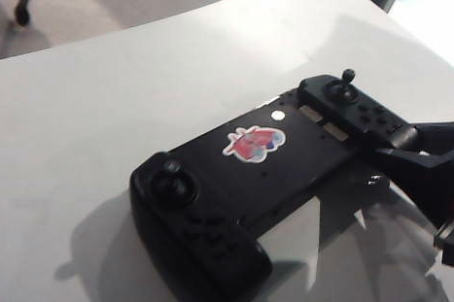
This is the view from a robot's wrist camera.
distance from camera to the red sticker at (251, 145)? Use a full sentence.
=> The camera is separated from the red sticker at (251, 145) by 326 mm.
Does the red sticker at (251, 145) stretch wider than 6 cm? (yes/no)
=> no
